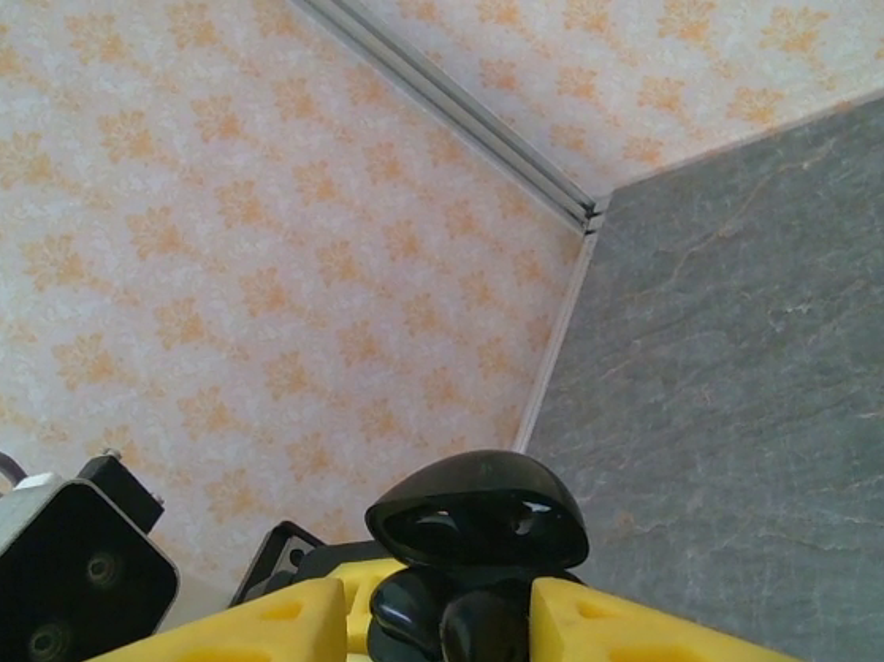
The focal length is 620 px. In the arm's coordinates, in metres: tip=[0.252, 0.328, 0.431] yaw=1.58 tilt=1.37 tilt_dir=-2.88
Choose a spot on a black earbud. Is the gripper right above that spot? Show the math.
Black earbud: pixel (487, 643)
Where the gripper would land: (459, 614)
Error right in the picture ≈ 0.002 m
Error up in the picture ≈ -0.004 m
Picture right, in the arm's axes = (cos(yaw), sin(yaw)) = (cos(1.58), sin(1.58)) = (-0.009, 1.000)
Picture up, in the arm's axes = (-sin(yaw), cos(yaw)) = (-1.000, -0.009)
Move = error right · picture right + error up · picture up = 0.002 · (-0.009, 1.000) + (-0.004) · (-1.000, -0.009) = (0.004, 0.002) m
Target = tip + move = (0.252, 0.328) + (0.004, 0.002) = (0.256, 0.330) m
Distance to move = √(0.004² + 0.002²) = 0.004 m
Lined up (within 0.02 m)? 0.004 < 0.02, so yes
